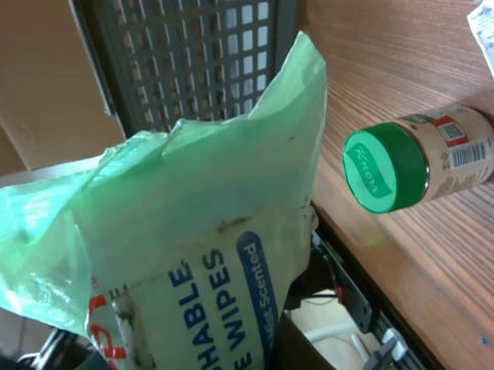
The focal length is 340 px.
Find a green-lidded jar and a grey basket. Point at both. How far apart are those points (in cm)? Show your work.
Green-lidded jar: at (422, 155), depth ~ 21.8 cm
Grey basket: at (188, 54), depth ~ 43.6 cm
Gap across the image ~ 22.5 cm
Depth gap = 43.6 - 21.8 = 21.8 cm
Straight-line distance = sqrt(gap across the image**2 + depth gap**2) = sqrt(22.5**2 + 21.8**2) = 31.3 cm
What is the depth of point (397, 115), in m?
0.316
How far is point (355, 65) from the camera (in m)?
0.358
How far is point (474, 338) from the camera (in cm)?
29.8
